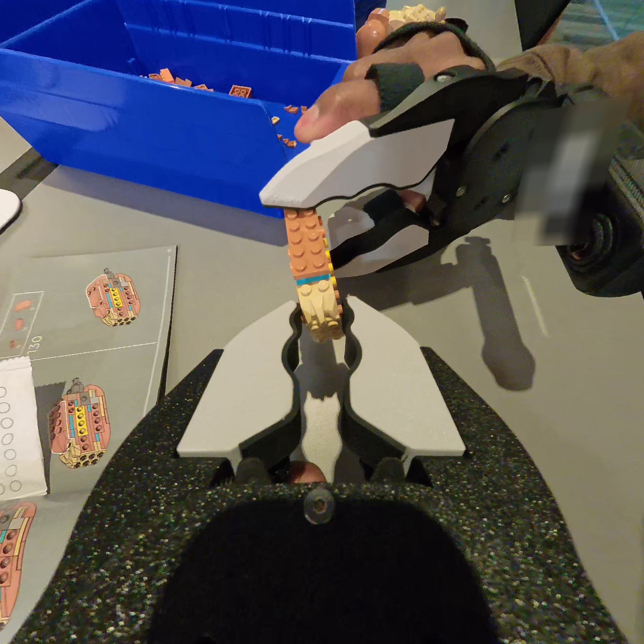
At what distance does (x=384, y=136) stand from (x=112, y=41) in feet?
1.36

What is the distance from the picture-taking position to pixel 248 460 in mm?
60

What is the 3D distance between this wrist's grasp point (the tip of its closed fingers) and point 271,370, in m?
0.07

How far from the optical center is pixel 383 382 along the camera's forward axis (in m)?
0.08

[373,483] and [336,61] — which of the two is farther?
[336,61]

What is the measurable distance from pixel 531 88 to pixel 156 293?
26.3cm

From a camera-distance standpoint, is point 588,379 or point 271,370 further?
point 588,379

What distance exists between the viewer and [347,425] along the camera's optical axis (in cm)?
7.2

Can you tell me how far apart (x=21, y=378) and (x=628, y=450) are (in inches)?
14.71

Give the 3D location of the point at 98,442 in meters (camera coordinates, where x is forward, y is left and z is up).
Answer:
(0.161, 0.133, -0.072)

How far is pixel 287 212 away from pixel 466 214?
4.40 inches

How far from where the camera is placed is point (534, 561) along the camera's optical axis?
0.05 meters

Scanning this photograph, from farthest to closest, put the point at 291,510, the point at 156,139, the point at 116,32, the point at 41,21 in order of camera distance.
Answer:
the point at 116,32
the point at 41,21
the point at 156,139
the point at 291,510

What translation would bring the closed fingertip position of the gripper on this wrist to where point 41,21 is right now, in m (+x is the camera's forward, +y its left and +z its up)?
(0.111, 0.265, 0.275)

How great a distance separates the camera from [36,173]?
11.03 inches

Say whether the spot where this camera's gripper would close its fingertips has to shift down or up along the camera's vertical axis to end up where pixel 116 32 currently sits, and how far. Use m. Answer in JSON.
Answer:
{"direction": "up", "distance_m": 0.328}

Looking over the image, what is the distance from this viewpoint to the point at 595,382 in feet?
0.63

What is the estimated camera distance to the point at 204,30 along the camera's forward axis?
0.30 m

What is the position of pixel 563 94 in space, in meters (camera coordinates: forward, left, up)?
(0.127, -0.114, 0.107)

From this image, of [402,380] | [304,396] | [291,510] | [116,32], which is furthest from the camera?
[116,32]

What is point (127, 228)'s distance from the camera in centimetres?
25.0

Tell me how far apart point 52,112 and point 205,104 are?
0.513 feet

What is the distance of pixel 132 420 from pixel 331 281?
0.501 ft

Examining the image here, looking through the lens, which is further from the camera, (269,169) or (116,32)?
(116,32)

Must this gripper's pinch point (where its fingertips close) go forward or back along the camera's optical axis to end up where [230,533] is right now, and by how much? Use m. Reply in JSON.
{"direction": "back", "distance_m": 0.098}

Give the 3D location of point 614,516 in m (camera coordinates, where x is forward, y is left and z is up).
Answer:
(0.159, -0.172, -0.114)

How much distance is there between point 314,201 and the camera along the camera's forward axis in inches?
5.02
